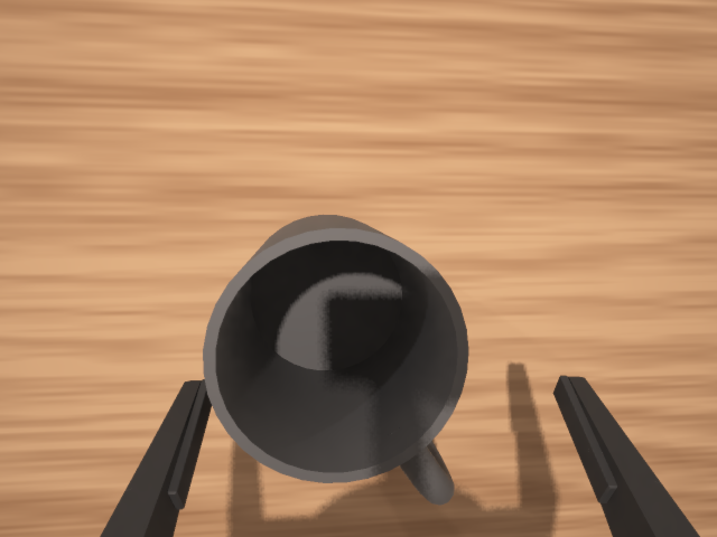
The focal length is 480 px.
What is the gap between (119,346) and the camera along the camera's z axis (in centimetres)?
19.3

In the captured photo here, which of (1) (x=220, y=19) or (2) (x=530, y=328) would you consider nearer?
(1) (x=220, y=19)

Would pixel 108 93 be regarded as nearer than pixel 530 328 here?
Yes

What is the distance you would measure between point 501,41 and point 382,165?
6.8 cm

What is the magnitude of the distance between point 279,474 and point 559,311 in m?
0.14

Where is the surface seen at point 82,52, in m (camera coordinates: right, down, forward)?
(-0.101, -0.080, 0.175)

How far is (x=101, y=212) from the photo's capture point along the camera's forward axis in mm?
184

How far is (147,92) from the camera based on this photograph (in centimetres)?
17.9

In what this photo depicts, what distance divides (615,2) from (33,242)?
0.25m

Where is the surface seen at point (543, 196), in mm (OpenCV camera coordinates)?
(78, -31, 202)

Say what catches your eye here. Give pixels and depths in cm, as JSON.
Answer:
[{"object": "mug", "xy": [338, 356], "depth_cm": 19.9}]

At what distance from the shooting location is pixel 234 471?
0.21 m

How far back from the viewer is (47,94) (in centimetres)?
17.6

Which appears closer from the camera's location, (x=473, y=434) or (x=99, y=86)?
(x=99, y=86)

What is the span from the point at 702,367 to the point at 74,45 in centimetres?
29.8

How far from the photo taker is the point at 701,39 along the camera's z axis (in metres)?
0.20

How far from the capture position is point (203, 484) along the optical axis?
20.6 centimetres

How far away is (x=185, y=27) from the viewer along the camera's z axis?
17.7 centimetres
